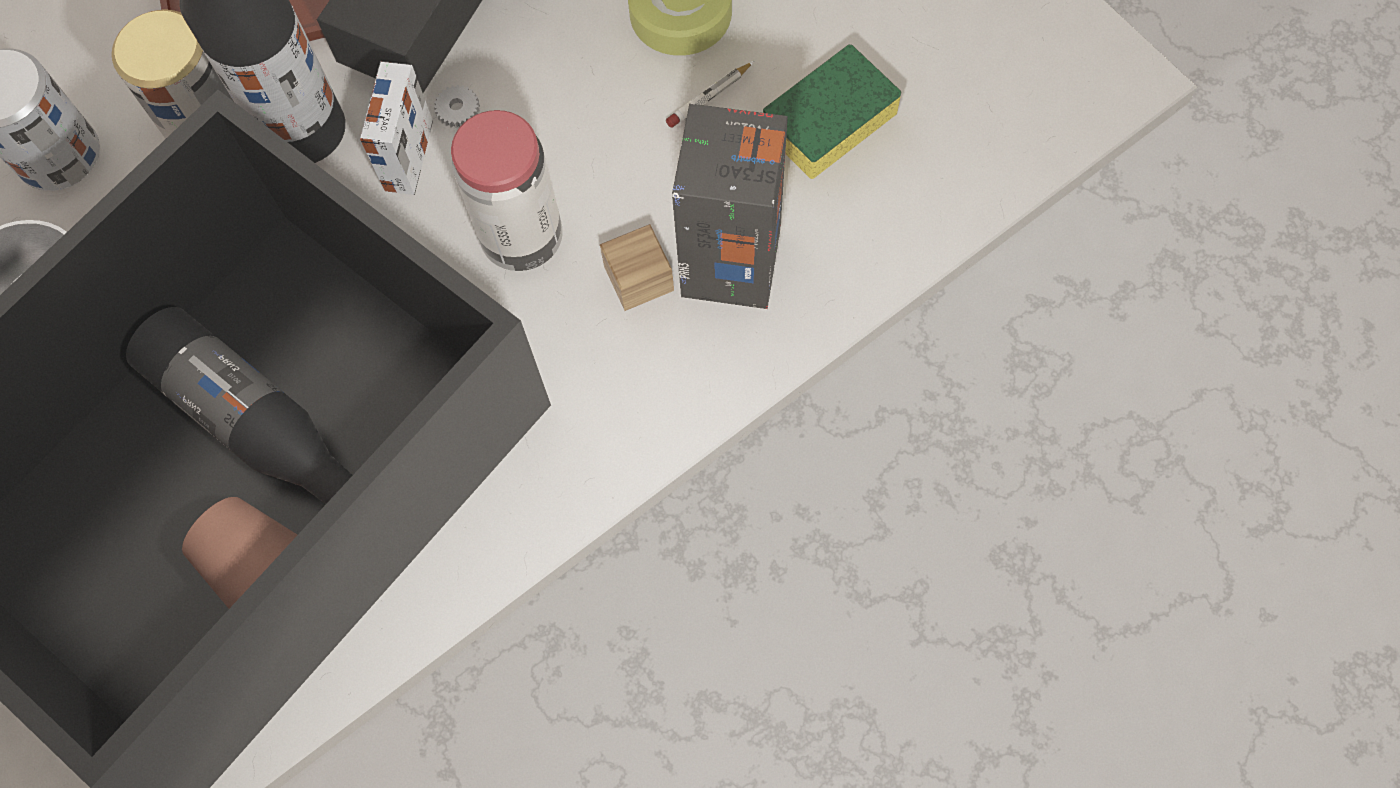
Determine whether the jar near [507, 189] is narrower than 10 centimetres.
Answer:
Yes
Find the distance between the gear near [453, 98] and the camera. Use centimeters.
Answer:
Depth: 122.2 centimetres.
